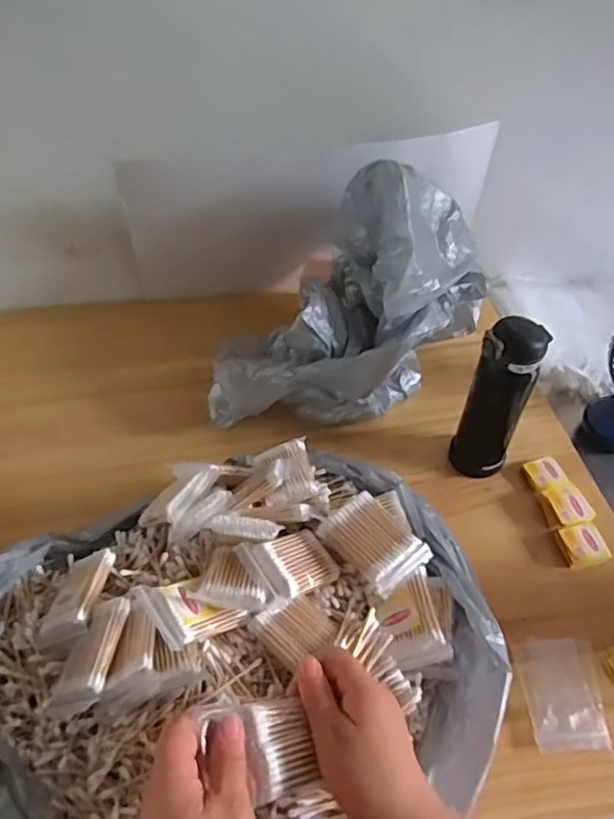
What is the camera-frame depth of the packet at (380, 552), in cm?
57.9
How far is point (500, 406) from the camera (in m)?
0.693
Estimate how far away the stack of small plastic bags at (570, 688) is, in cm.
60.3
